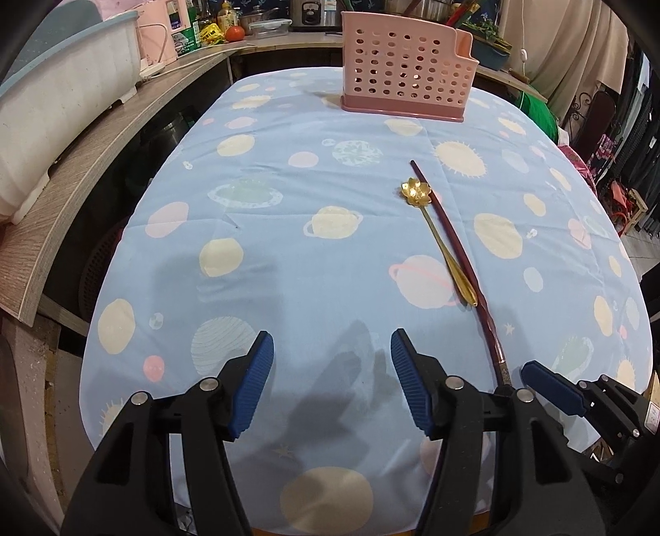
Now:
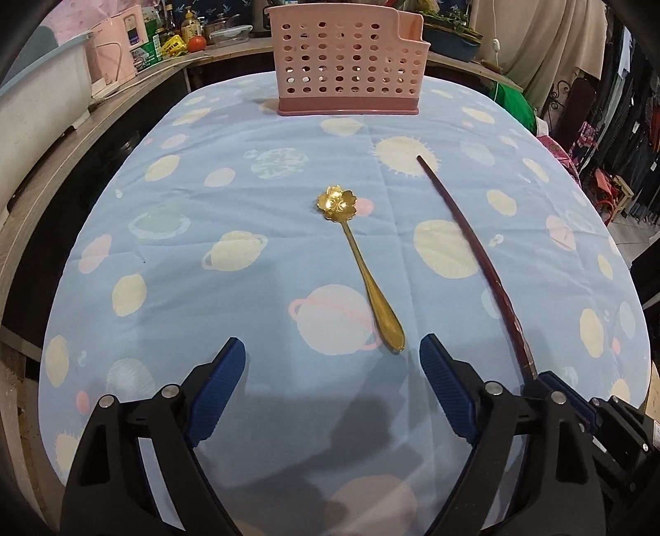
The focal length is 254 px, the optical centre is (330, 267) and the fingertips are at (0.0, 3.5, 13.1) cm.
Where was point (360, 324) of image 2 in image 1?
[443, 286]
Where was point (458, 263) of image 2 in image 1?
[506, 248]
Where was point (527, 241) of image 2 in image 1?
[554, 237]
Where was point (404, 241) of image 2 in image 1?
[467, 227]
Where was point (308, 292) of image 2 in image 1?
[402, 259]
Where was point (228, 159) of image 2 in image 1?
[307, 144]
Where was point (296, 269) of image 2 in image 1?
[390, 241]
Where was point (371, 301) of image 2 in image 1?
[450, 269]
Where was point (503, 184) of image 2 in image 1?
[536, 190]
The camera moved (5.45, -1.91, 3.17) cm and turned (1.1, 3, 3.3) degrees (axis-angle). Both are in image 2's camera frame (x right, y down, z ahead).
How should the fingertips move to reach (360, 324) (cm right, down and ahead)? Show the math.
Same point in image 1: (443, 286)
Lens distortion: too large to triangulate
Depth ≈ 13.7 cm
Right of the camera = (x - centre x) * depth / focal length = (360 - 330) * 13.7 / 254 = 1.6 cm
Down from the camera = (y - centre y) * depth / focal length = (324 - 267) * 13.7 / 254 = 3.1 cm
Offset = (right, down, depth) - fingertips = (1.6, 3.1, 13.7) - (0.0, 3.5, 13.1) = (1.6, -0.4, 0.6) cm
Between the fingers? maybe
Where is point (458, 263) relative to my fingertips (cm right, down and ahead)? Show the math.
Same point in image 1: (506, 248)
Lens distortion: too large to triangulate
Depth ≈ 15.8 cm
Right of the camera ≈ 8.7 cm
Down from the camera ≈ -0.3 cm
Offset = (right, down, depth) - fingertips = (8.7, -0.3, 15.8) - (0.0, 3.5, 13.1) = (8.7, -3.8, 2.7) cm
Between the fingers? no
